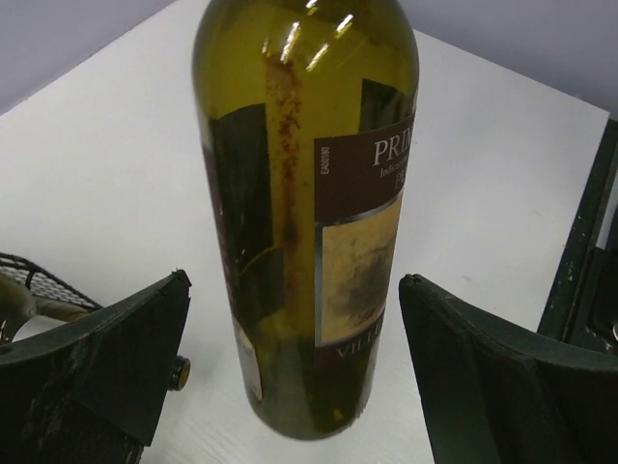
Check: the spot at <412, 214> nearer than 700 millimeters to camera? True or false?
true

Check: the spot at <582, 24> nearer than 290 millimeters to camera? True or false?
false

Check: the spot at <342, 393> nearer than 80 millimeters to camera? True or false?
false

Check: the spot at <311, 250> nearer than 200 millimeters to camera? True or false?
true

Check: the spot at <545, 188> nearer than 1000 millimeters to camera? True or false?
true

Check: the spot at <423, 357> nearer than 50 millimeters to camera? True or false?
false

